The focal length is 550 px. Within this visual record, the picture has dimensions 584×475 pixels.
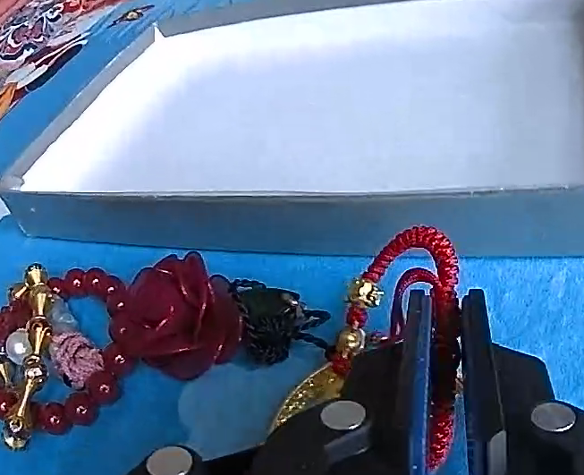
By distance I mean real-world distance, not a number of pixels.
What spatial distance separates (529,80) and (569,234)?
0.11 metres

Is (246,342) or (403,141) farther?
(403,141)

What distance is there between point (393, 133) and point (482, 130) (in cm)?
3.8

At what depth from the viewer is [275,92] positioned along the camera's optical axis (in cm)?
28.5

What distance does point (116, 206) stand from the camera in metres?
0.22

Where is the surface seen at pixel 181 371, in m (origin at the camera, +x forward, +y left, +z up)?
(0.175, 0.037, -0.043)

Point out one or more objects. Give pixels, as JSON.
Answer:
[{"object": "red cord bangle", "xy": [449, 278]}]

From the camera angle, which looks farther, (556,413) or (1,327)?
(1,327)

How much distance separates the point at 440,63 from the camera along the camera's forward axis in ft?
0.83

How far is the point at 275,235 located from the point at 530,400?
0.419 ft

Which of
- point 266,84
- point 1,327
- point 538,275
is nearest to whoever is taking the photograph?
point 538,275

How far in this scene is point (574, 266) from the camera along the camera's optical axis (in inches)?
6.09

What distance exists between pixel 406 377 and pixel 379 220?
0.09 meters

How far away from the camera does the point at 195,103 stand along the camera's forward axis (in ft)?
1.00

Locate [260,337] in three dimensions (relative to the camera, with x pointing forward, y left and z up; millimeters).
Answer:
(170, 10, -31)

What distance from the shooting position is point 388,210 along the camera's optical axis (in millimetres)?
164

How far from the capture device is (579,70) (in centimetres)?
21.7

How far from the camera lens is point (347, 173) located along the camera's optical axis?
0.727 ft
